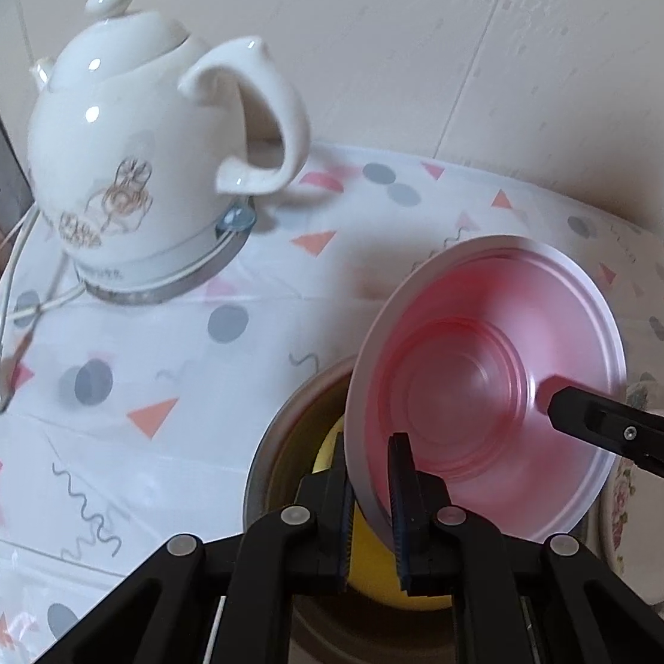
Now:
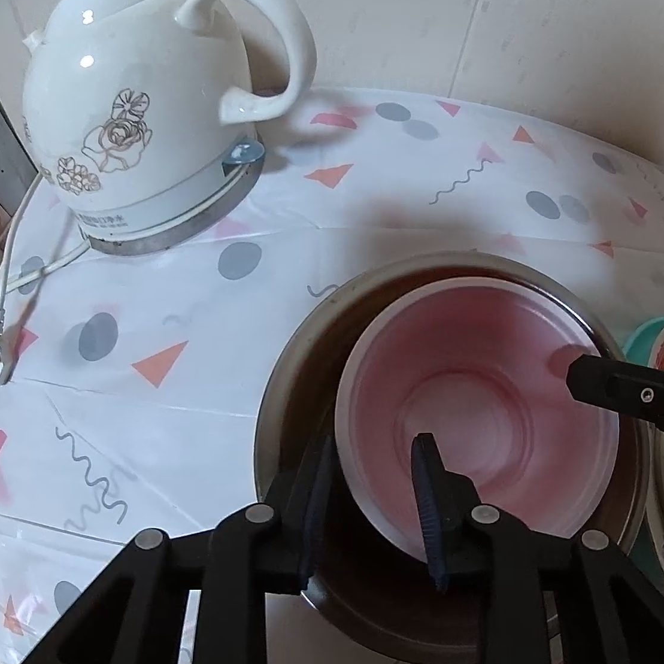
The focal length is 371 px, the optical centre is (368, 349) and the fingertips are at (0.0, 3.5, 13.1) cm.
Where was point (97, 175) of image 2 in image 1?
[99, 234]
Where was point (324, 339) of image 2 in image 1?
[306, 412]
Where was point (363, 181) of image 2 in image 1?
[346, 249]
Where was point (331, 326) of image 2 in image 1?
[313, 400]
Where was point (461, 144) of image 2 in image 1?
[440, 211]
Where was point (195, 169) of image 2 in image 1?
[190, 234]
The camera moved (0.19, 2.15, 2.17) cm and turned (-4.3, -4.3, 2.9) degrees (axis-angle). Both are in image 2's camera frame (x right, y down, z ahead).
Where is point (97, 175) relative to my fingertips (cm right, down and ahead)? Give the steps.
In image 1: (99, 234)
Lens distortion: too large to triangulate
Depth by eye ≈ 12.8 cm
Right of the camera ≈ -13.0 cm
Down from the camera ≈ -8.4 cm
From the fingertips = (right, down, depth) - fingertips = (-13.0, -8.4, 12.8) - (0.0, 3.5, 13.1) = (-13.0, -11.9, -0.3) cm
Between the fingers? no
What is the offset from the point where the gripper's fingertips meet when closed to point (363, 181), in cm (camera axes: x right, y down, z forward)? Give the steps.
In image 1: (346, 249)
Lens distortion: too large to triangulate
Depth by eye ≈ 21.9 cm
Right of the camera ≈ -0.3 cm
Down from the camera ≈ -10.7 cm
From the fingertips = (right, down, depth) - fingertips = (-0.3, -10.7, 21.9) - (0.0, 3.5, 13.1) = (-0.3, -14.2, 8.8) cm
Between the fingers? no
